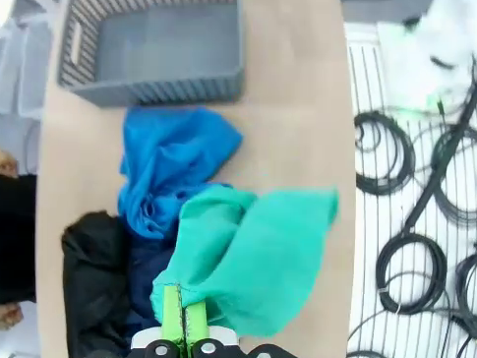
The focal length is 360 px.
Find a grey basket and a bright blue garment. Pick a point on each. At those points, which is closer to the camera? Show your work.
Grey basket: pixel (153, 37), depth ≈ 63.0 cm
Bright blue garment: pixel (176, 148), depth ≈ 55.0 cm
Depths: 55.0 < 63.0
Closer: bright blue garment
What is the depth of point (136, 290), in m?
0.522
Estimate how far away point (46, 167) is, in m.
0.653
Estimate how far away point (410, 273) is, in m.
0.669
